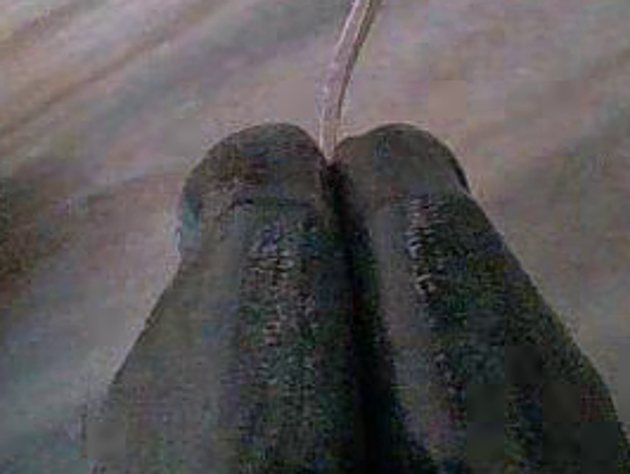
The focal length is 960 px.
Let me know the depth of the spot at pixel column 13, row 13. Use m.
0.251 m
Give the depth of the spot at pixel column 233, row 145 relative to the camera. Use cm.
9.5 cm
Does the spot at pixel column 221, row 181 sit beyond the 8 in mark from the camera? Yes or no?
no
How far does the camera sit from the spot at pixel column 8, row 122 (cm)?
21.7 cm
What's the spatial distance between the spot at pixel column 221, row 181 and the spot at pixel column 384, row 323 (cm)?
2.4 cm
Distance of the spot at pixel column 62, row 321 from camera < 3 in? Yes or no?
no
